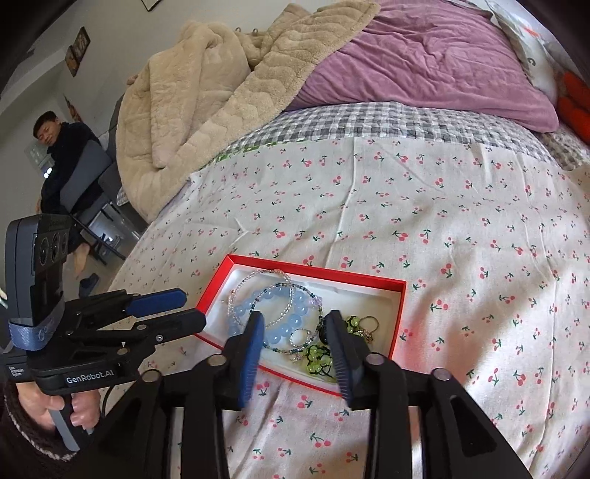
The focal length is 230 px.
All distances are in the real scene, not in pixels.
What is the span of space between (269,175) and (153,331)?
33.3 cm

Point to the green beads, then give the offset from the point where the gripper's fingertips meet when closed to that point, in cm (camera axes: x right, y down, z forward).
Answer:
[317, 355], offset (1.5, 3.6, 3.2)

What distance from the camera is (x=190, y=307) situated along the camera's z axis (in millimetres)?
266

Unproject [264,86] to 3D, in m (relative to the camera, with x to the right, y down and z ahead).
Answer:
(-0.086, -0.476, 0.488)

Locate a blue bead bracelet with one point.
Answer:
(289, 328)

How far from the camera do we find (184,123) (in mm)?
561

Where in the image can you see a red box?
(396, 311)

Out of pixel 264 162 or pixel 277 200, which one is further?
pixel 264 162

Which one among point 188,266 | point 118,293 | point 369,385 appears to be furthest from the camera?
point 188,266

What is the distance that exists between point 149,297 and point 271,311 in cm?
11.2

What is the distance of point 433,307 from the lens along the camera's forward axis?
18.3cm

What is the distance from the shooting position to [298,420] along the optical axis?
0.540 feet

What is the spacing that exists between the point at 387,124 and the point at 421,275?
0.931 ft

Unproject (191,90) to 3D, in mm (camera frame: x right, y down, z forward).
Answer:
(-339, -547, 525)

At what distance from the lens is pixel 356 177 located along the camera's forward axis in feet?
1.052

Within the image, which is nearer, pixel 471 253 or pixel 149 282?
pixel 471 253

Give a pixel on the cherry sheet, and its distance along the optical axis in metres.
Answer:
(461, 235), 0.206 metres

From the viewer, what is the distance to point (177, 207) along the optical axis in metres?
0.481

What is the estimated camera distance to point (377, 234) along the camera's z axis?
0.248m

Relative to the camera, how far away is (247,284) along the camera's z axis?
0.731ft

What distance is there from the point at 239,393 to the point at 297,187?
32.4cm
